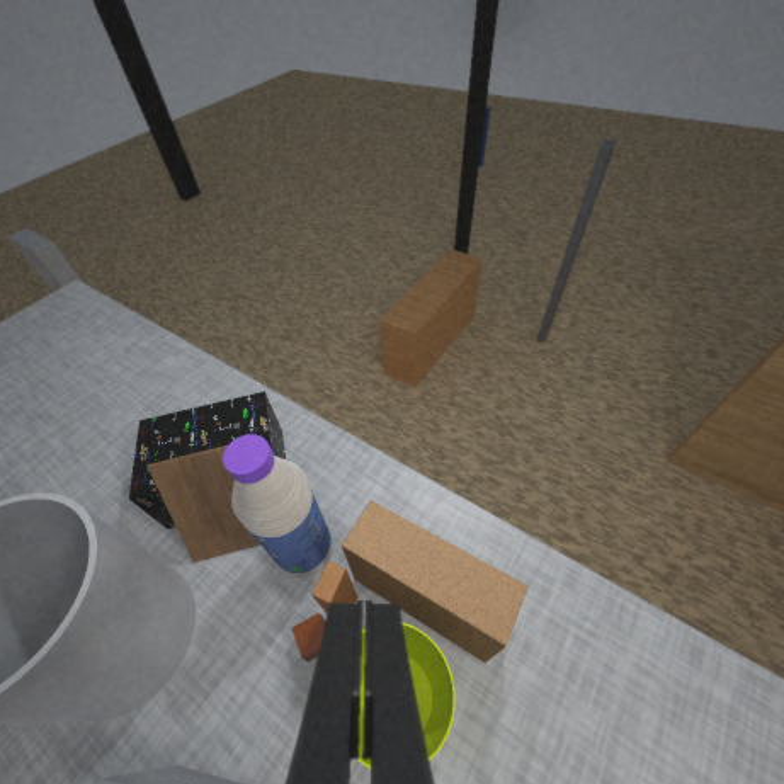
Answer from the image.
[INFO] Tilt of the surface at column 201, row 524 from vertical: 29 degrees
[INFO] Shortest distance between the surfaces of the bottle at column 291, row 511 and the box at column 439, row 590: 32 mm
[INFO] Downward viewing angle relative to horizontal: 50 degrees
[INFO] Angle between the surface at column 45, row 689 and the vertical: 1 degree
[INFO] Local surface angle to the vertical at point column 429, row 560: 90 degrees
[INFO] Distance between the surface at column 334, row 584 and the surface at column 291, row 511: 63 mm
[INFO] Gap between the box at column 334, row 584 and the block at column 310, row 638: 5 mm
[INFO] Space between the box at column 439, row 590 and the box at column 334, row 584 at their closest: 11 mm
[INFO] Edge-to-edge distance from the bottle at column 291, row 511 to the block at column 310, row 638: 40 mm
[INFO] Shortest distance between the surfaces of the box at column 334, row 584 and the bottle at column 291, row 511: 29 mm
